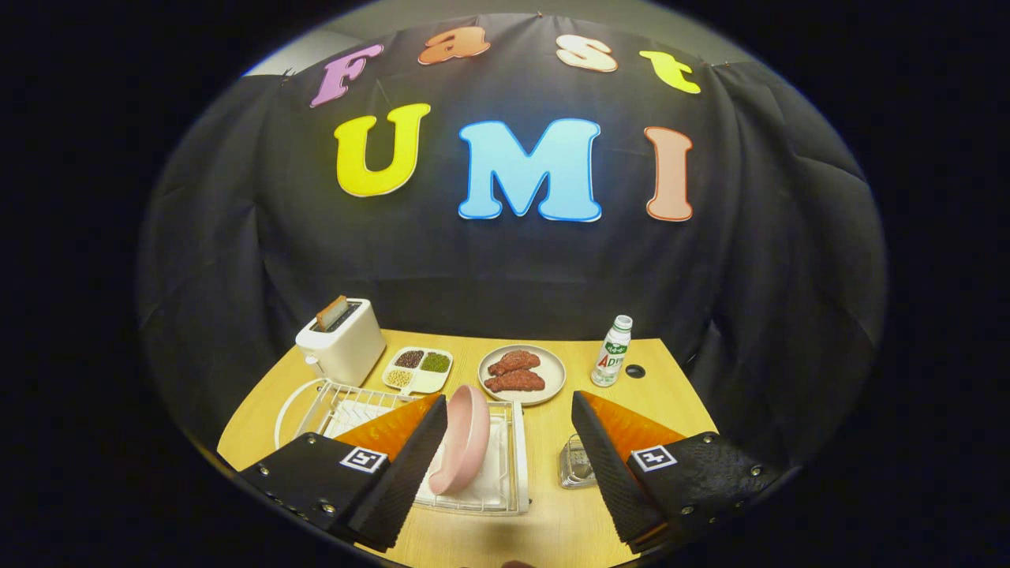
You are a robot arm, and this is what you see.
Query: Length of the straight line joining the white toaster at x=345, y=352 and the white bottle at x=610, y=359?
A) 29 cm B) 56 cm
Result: B) 56 cm
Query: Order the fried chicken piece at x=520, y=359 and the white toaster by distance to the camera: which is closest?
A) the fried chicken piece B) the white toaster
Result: B) the white toaster
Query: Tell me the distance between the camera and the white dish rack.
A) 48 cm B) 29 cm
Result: B) 29 cm
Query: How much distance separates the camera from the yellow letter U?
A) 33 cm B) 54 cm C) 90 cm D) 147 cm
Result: B) 54 cm
